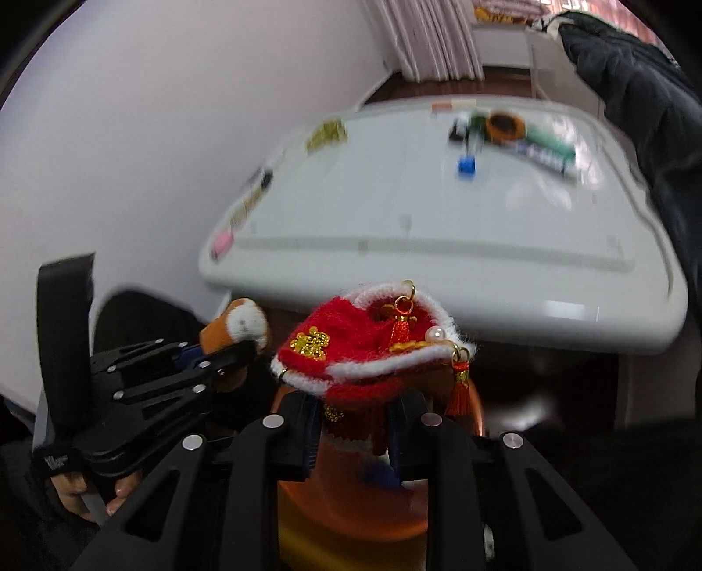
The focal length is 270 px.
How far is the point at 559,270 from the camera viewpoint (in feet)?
0.585

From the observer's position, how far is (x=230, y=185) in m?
0.672

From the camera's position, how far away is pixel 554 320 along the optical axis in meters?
0.164

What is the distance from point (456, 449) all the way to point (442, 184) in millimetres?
288

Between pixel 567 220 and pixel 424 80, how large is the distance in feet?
6.460

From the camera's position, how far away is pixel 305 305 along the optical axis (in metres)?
0.271

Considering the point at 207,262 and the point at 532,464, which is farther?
the point at 207,262

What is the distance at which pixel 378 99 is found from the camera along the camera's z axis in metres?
1.315

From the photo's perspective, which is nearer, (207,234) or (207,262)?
(207,262)

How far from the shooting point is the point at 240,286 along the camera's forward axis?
0.312m

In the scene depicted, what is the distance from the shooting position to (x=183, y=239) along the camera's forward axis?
579mm

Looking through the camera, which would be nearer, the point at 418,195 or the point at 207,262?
the point at 418,195

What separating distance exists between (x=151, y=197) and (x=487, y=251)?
681 millimetres

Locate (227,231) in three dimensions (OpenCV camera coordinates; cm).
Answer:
(-19.5, -11.3, 37.5)

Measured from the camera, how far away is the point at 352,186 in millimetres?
331

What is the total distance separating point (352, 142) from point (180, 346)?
405 mm

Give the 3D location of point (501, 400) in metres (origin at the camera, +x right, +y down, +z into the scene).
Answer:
(0.277, 0.180, 0.430)

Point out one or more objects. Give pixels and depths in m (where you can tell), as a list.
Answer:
- blue cap (465,166): 0.269 m
- white table (438,219): 0.252 m
- orange bin (351,497)
- yellow hair clip (327,131): 0.419 m
- orange sock (506,124): 0.249 m
